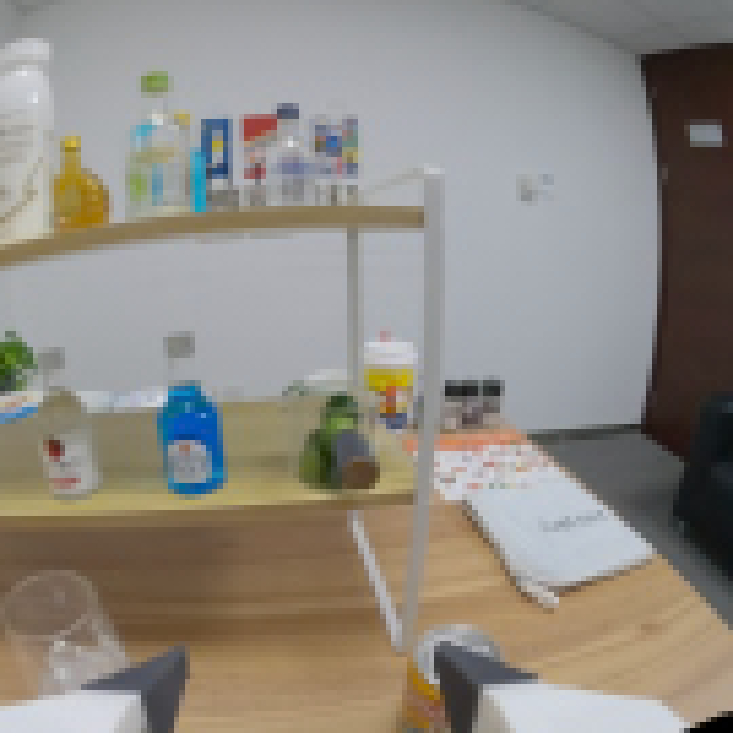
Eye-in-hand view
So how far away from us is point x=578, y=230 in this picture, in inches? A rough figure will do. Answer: 91 inches
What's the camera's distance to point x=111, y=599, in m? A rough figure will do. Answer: 0.36 metres
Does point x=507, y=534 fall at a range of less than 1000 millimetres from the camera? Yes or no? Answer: Yes
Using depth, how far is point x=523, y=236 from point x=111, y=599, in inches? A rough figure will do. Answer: 92 inches
